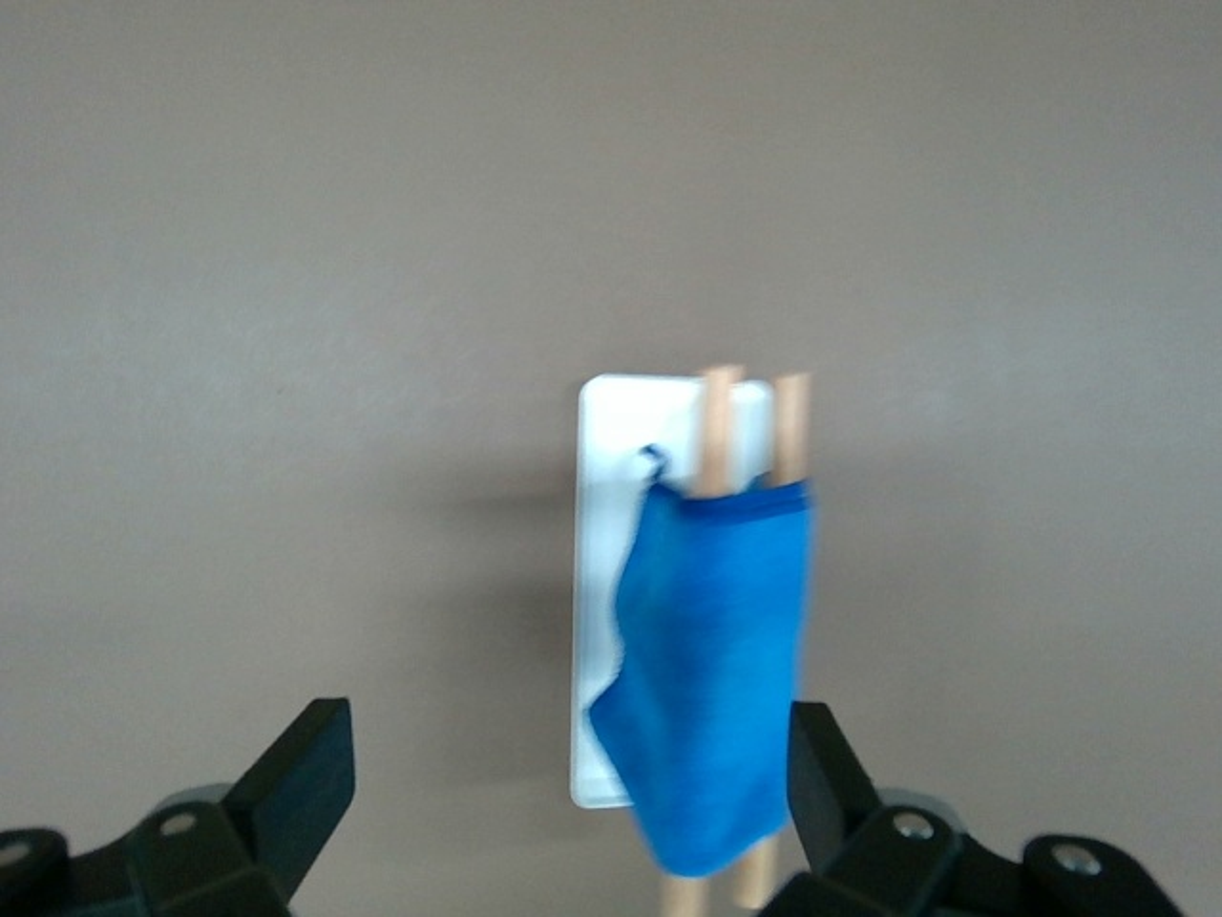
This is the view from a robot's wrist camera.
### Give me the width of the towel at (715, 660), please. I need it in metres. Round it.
0.08

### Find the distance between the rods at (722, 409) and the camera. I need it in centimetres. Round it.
29

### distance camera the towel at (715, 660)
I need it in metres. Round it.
0.30

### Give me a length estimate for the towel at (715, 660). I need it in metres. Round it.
0.15

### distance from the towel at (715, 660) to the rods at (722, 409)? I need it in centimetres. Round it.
10

